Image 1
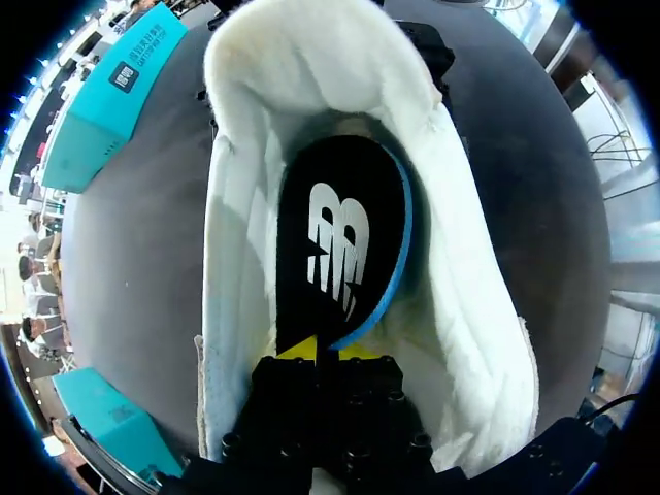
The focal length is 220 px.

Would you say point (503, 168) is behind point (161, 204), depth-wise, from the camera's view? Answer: No.
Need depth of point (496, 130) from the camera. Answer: About 120 mm.
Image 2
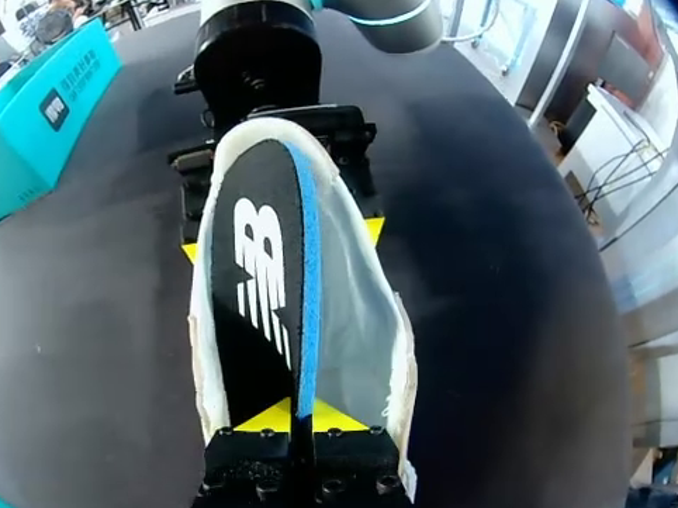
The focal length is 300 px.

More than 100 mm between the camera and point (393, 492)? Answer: No.
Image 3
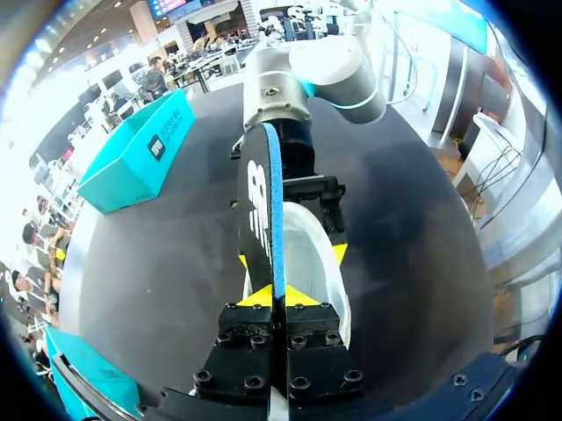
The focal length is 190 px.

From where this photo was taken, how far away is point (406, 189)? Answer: About 267 mm.
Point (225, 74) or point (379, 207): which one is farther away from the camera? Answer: Point (225, 74).
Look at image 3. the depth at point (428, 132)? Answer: About 1312 mm.
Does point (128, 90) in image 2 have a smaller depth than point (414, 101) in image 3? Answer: Yes.
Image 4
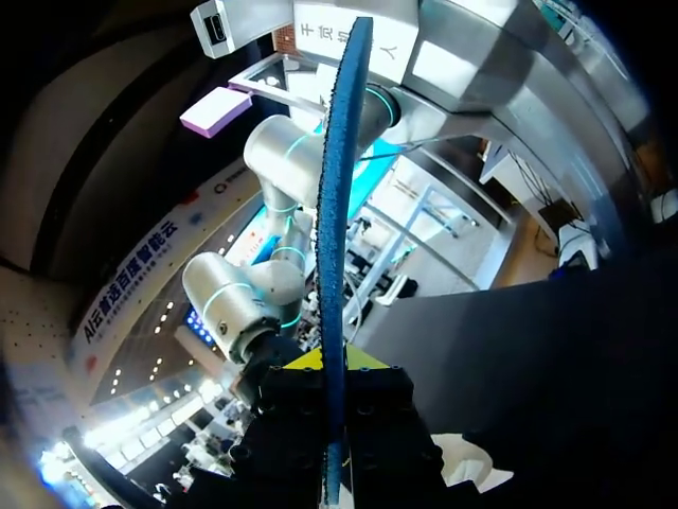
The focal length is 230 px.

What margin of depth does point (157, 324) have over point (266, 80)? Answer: About 2514 mm.
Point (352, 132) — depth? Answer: About 55 mm.
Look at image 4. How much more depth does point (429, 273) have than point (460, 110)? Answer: About 2521 mm.
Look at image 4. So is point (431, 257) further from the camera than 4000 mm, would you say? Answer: No.
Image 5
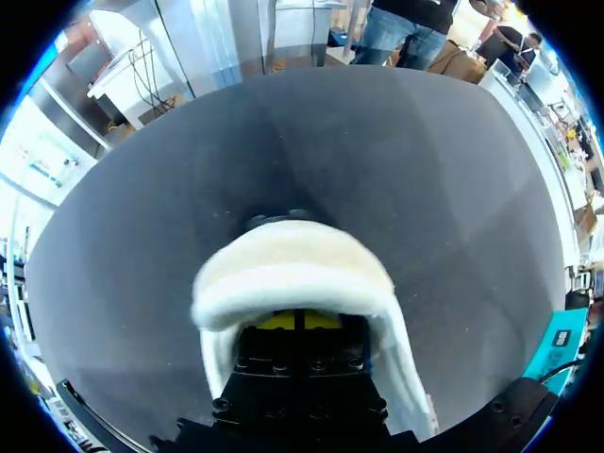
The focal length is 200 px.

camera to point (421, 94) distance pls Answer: About 215 mm.
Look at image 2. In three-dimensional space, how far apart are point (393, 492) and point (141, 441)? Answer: About 193 mm.
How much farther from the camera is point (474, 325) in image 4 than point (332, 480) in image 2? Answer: 311 mm.
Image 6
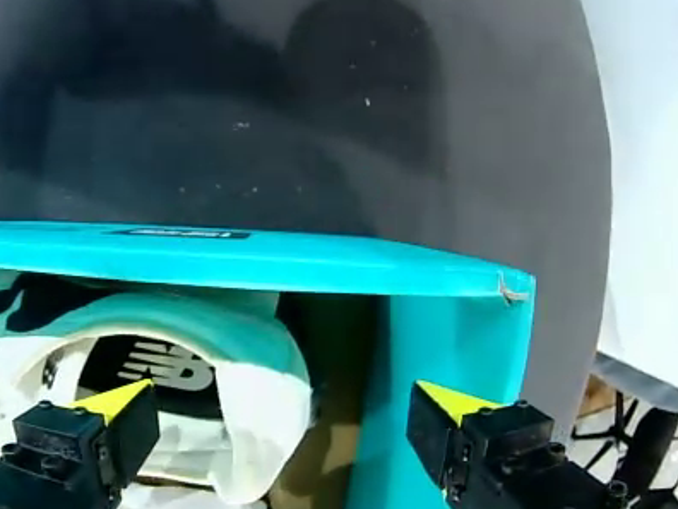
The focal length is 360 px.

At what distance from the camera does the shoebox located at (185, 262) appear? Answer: About 75 mm.
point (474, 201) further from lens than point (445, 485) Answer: Yes.
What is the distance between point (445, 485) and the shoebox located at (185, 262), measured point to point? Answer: About 88 mm.
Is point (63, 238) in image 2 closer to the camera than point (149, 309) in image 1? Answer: No.
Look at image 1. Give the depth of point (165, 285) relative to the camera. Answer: About 162 mm.
